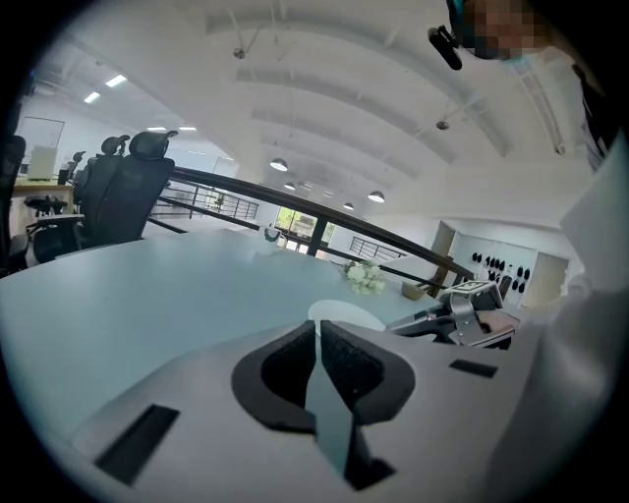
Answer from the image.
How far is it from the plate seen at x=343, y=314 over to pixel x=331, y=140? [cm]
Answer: Just about 490 cm.
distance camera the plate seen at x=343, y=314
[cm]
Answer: Depth: 28 cm.
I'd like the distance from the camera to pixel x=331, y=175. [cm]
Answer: Somewhere near 570 cm.
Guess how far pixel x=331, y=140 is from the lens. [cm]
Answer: That's 380 cm.
